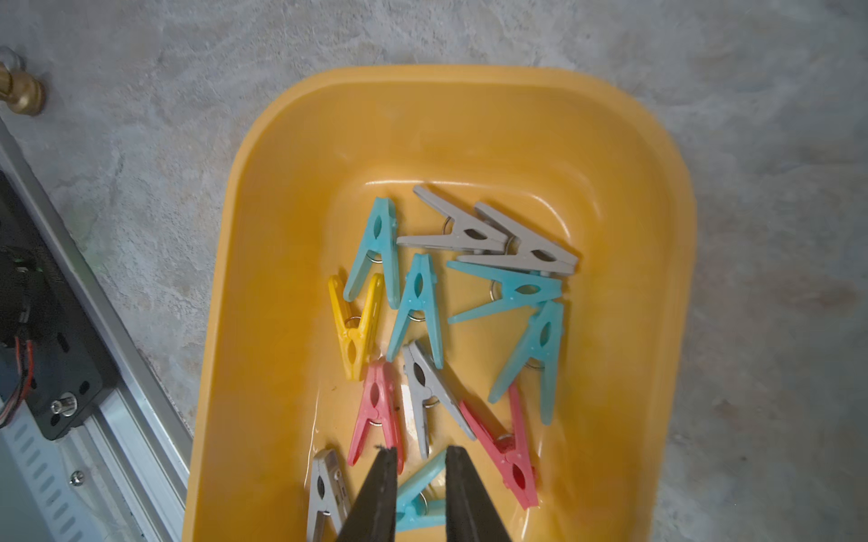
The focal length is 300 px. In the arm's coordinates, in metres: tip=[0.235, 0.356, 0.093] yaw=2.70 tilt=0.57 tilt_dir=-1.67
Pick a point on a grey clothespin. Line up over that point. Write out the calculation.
Grey clothespin: pixel (426, 385)
Spot straight below the gripper: (447, 402)
Offset right in the picture ≈ -0.011 m
Offset up in the picture ≈ 0.007 m
Picture right, in the arm's axes = (cos(yaw), sin(yaw)) = (cos(2.70), sin(2.70)) = (-0.904, 0.427)
Picture up, in the arm's axes = (-sin(yaw), cos(yaw)) = (-0.427, -0.904)
Move = offset right × picture right + offset up × picture up = -0.011 × (-0.904, 0.427) + 0.007 × (-0.427, -0.904) = (0.007, -0.011) m
Target = tip + move = (0.235, 0.356) + (0.007, -0.011) = (0.242, 0.345) m
Distance to move = √(0.007² + (-0.011)²) = 0.013 m
Lined up before the move (within 0.02 m)? 0.013 < 0.02, so yes
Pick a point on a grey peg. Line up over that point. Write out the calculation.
Grey peg: pixel (330, 499)
Spot straight below the gripper: (447, 402)
Offset right in the picture ≈ -0.065 m
Offset up in the picture ≈ -0.054 m
Picture right, in the arm's axes = (cos(yaw), sin(yaw)) = (cos(2.70), sin(2.70)) = (-0.904, 0.427)
Picture up, in the arm's axes = (-sin(yaw), cos(yaw)) = (-0.427, -0.904)
Move = offset right × picture right + offset up × picture up = -0.065 × (-0.904, 0.427) + (-0.054) × (-0.427, -0.904) = (0.082, 0.021) m
Target = tip + move = (0.235, 0.356) + (0.082, 0.021) = (0.317, 0.377) m
Distance to move = √(0.082² + 0.021²) = 0.085 m
Lined up before the move (within 0.02 m)? 0.085 ≥ 0.02, so no
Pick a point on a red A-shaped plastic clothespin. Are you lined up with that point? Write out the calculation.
Red A-shaped plastic clothespin: pixel (507, 448)
Spot straight below the gripper: (447, 402)
Offset right in the picture ≈ 0.030 m
Offset up in the picture ≈ -0.020 m
Picture right, in the arm's axes = (cos(yaw), sin(yaw)) = (cos(2.70), sin(2.70)) = (-0.904, 0.427)
Picture up, in the arm's axes = (-sin(yaw), cos(yaw)) = (-0.427, -0.904)
Move = offset right × picture right + offset up × picture up = 0.030 × (-0.904, 0.427) + (-0.020) × (-0.427, -0.904) = (-0.019, 0.031) m
Target = tip + move = (0.235, 0.356) + (-0.019, 0.031) = (0.216, 0.387) m
Distance to move = √((-0.019)² + 0.031²) = 0.036 m
Lined up (within 0.02 m)? 0.036 ≥ 0.02, so no
